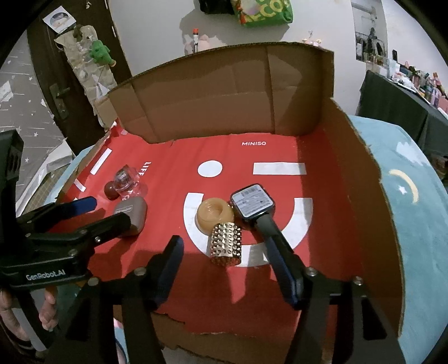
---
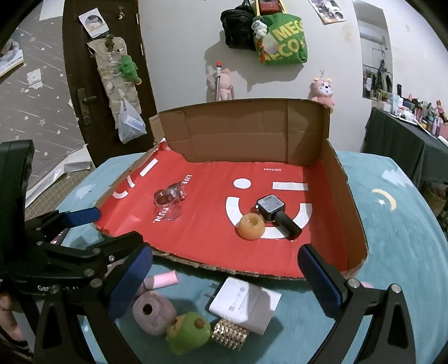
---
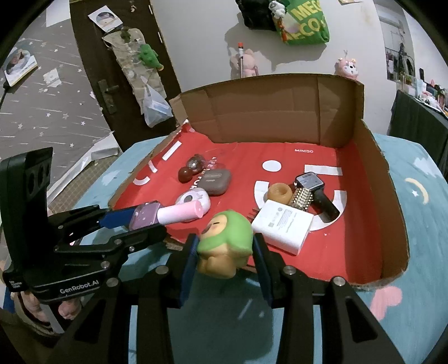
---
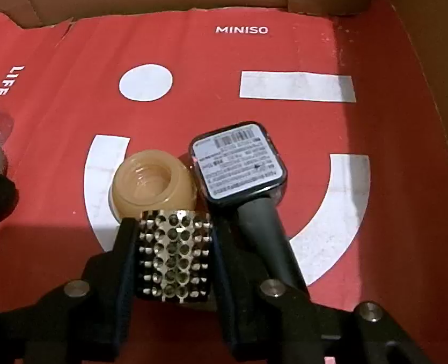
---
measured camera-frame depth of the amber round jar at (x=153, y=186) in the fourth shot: 13 cm
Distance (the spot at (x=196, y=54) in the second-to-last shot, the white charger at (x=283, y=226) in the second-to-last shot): 151 cm
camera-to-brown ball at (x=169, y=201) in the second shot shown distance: 29 cm
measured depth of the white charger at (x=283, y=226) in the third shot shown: 17 cm
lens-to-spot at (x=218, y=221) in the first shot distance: 15 cm
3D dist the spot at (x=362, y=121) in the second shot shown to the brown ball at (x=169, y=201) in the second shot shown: 146 cm
